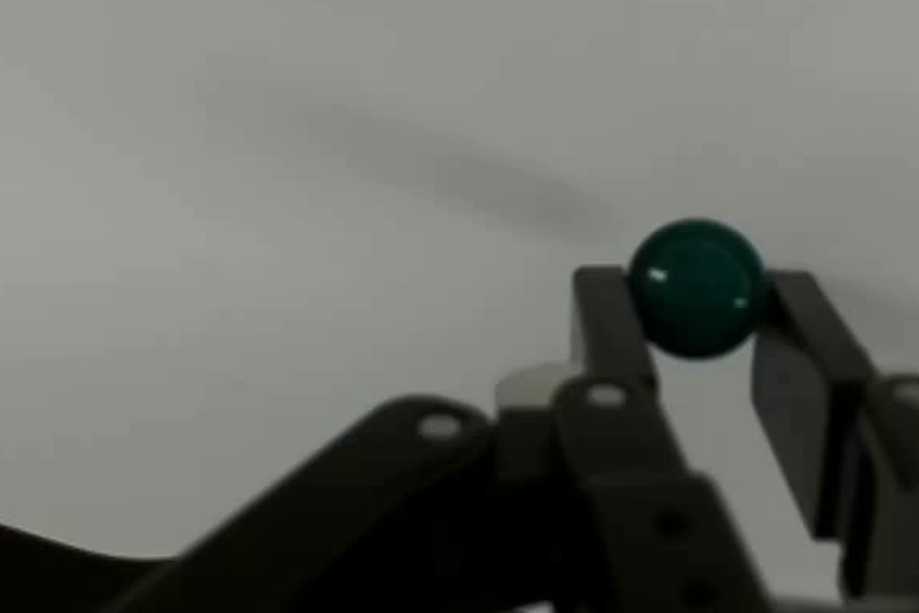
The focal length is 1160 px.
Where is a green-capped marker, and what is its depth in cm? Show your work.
Location: (694, 272)
Opposite edges: (678, 221), (722, 353)
Size in pixels = sqrt((722 - 678)^2 + (353 - 221)^2) = 139 px
Real size ≈ 2.0 cm
Distance from the camera = focal length * real size / size in pixels = 1160 * 2.0 / 139 = 16.7 cm
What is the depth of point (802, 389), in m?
0.147
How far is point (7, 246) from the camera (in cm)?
35.3
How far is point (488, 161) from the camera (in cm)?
31.0
